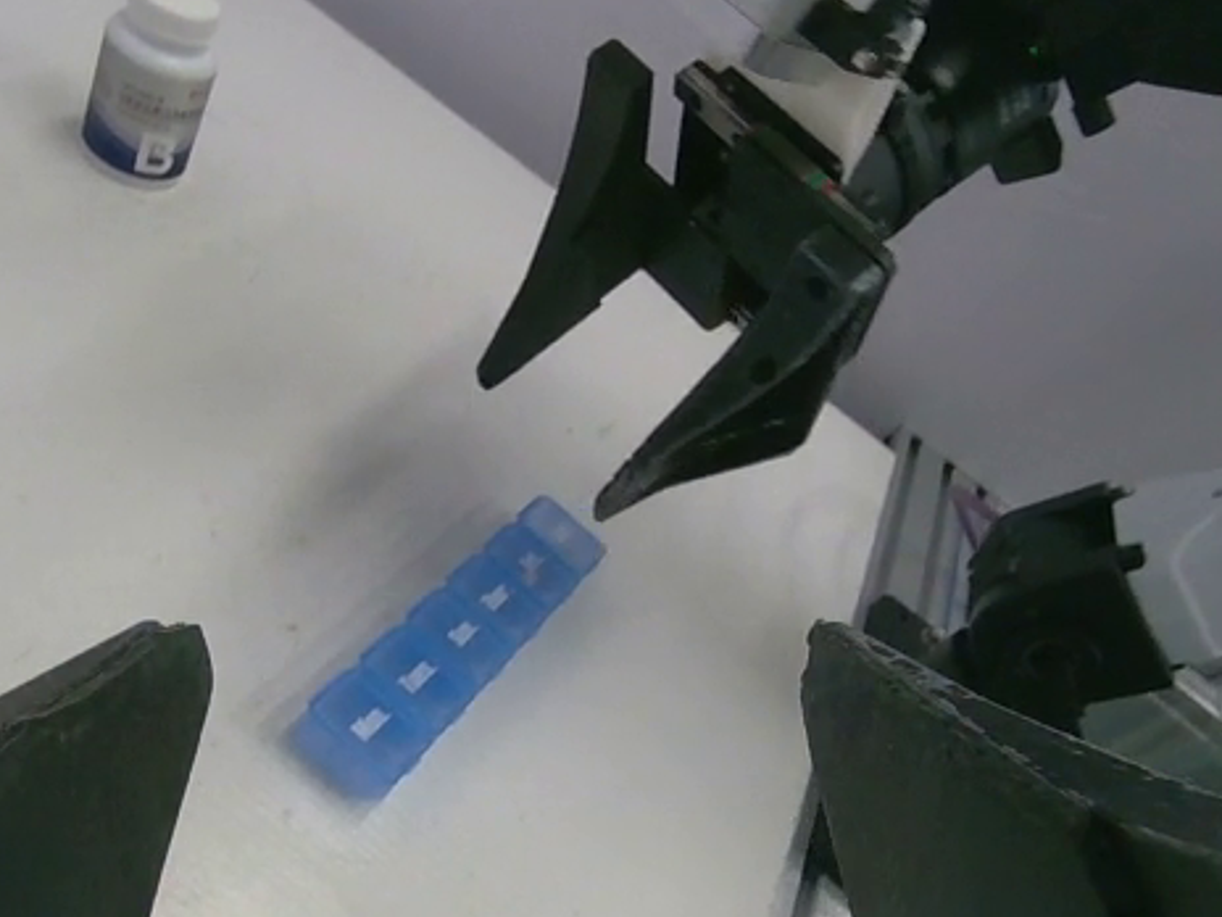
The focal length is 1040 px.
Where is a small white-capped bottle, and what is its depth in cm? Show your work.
Position in the image: (154, 83)
Edges: (99, 59), (209, 94)
Span in the image = √((209 − 99)² + (94 − 59)²) = 115 px
Physical span ≈ 4.9 cm
Depth = focal length × physical span / span in the image = 1040 × 4.9 / 115 = 44.3 cm
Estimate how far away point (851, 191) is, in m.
0.313
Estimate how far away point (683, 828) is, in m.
0.407
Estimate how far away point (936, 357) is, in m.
0.707
